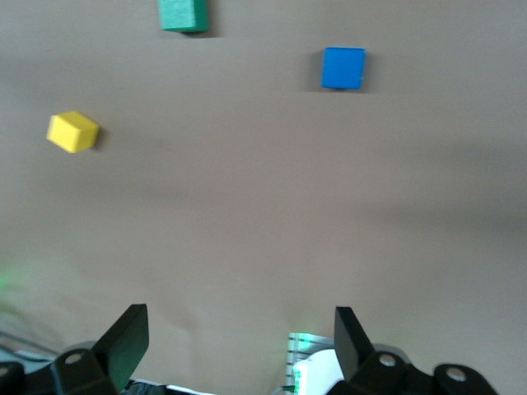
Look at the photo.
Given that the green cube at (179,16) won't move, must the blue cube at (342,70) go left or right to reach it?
left
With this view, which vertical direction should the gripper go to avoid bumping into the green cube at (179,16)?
down
